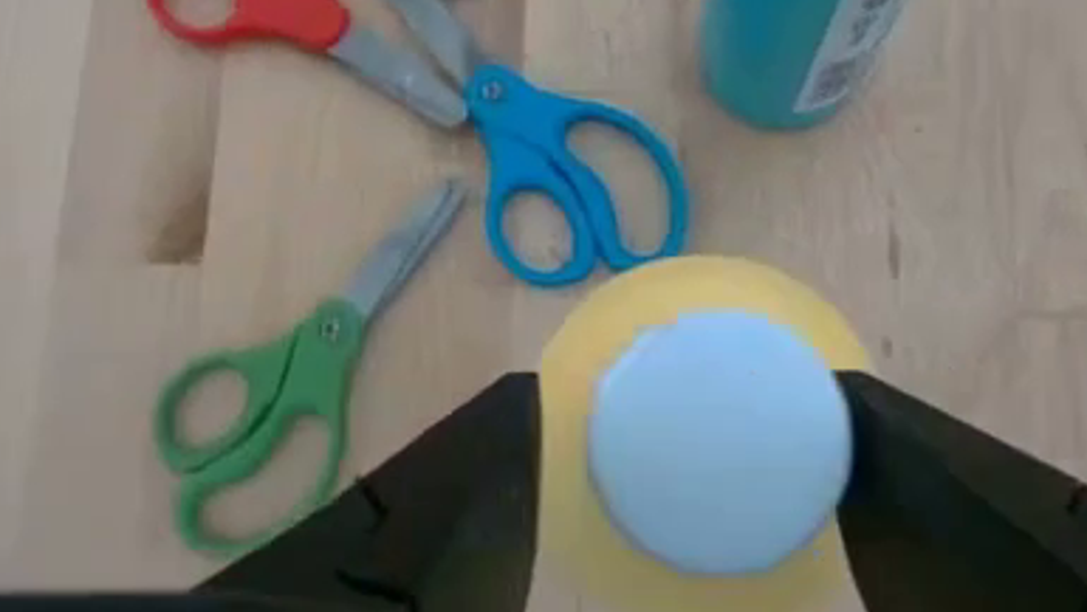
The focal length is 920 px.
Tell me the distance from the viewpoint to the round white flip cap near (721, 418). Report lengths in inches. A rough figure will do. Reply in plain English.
Measured from the camera, the round white flip cap near (721, 418) is 4 in away.
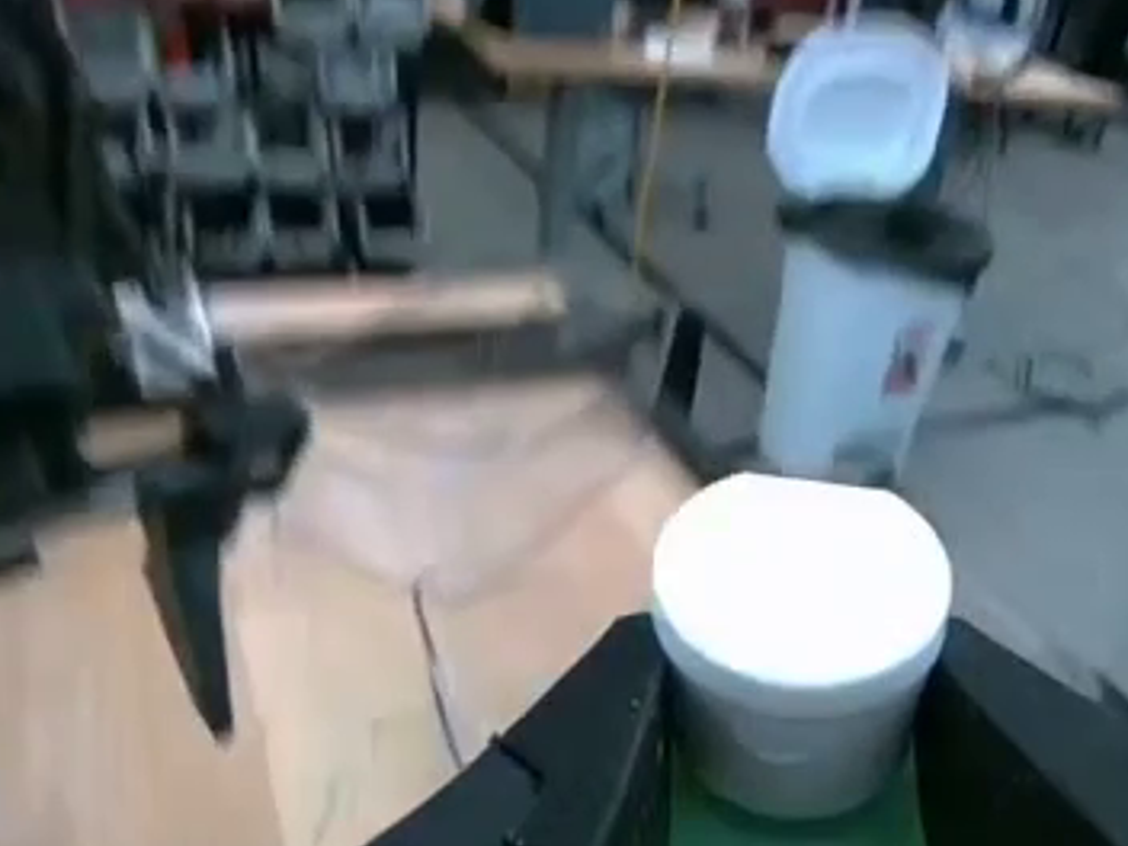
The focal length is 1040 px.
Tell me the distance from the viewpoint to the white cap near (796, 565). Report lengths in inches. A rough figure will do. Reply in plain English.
Measured from the camera, the white cap near (796, 565) is 4 in away.
